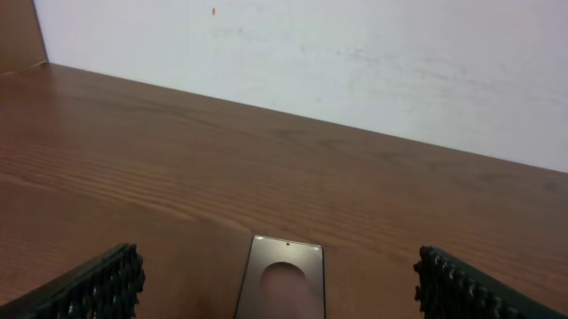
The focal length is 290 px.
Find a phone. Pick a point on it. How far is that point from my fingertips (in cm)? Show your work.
Where the fingertips would meet: at (283, 261), depth: about 9.5 cm
Phone: at (283, 279), depth: about 27.8 cm
Ahead = object depth - fingertip depth = 27.8 - 9.5 = 18.3 cm
Right of the fingertips: about -0.2 cm
Down from the fingertips: about 8.2 cm
Straight-line distance = sqrt(ahead^2 + right^2 + down^2) = sqrt(18.3^2 + (-0.2)^2 + 8.2^2) = 20.1 cm
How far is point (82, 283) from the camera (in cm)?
6.8
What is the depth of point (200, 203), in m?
0.343
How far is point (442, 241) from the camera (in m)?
0.365
